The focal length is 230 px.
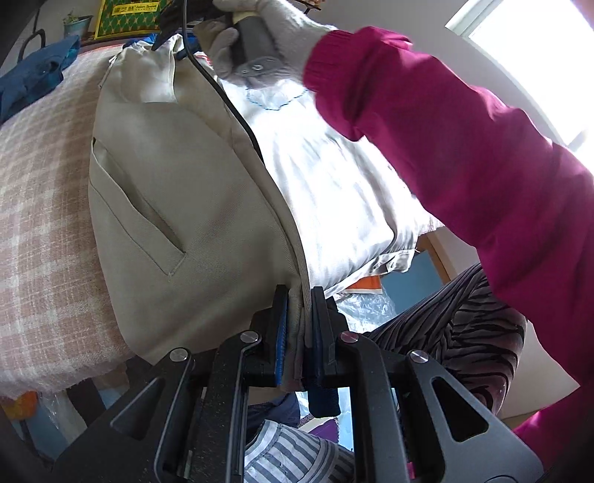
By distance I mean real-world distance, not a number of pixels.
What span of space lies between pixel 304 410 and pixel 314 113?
0.67 m

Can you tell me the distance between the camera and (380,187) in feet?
1.21

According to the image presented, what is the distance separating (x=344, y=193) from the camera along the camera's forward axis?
0.32 meters

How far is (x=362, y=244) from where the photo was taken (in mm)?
287

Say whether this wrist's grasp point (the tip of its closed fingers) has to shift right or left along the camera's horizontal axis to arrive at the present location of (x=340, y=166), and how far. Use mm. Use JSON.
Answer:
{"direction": "right", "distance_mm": 69}

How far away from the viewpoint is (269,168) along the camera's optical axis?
26.8 cm

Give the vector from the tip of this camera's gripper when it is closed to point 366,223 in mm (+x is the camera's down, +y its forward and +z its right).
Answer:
(-53, 179, 98)

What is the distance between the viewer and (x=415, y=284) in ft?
2.84

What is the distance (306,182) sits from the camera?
0.29m

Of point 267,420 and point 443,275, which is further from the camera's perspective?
point 443,275

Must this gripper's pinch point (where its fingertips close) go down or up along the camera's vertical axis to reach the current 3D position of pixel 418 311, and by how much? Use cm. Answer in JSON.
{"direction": "down", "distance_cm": 11.0}

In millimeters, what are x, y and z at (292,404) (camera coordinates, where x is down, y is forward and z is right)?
(347, 381, -8)

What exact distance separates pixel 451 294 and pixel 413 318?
0.09m

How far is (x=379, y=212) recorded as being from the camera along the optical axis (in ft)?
1.11

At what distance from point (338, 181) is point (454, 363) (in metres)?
0.33

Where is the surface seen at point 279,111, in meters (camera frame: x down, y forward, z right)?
(-0.211, 0.345, -0.029)

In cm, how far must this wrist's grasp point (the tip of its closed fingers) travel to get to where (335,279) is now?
13.0

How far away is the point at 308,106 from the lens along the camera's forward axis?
403mm

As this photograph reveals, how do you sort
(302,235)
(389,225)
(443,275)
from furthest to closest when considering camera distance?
(443,275) → (389,225) → (302,235)

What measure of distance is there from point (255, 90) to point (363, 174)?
0.825 ft

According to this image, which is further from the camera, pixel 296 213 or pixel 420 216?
pixel 420 216

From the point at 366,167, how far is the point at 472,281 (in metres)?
0.28

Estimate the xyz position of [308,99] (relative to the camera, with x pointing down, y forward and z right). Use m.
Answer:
(-0.292, 0.425, 0.026)

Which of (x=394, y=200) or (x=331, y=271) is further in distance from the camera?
(x=394, y=200)

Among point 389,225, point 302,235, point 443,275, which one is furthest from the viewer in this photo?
point 443,275

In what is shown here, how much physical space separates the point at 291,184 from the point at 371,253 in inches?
5.47

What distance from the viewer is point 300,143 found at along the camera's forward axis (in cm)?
32.3
